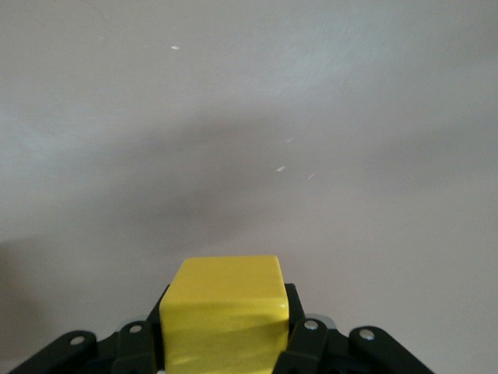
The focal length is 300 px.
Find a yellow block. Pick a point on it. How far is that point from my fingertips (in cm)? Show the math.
Where the fingertips would meet: pixel (231, 298), depth ≈ 16.4 cm
Yellow block: pixel (223, 307), depth ≈ 11.3 cm
Ahead = object depth - fingertip depth = 11.3 - 16.4 = -5.1 cm
Right of the fingertips ≈ 0.1 cm
Down from the fingertips ≈ -1.5 cm
Total distance = √(ahead² + right² + down²) = √((-5.1)² + 0.1² + (-1.5)²) = 5.3 cm
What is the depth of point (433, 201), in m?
0.346
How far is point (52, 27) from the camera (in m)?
0.312
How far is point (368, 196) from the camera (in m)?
0.348
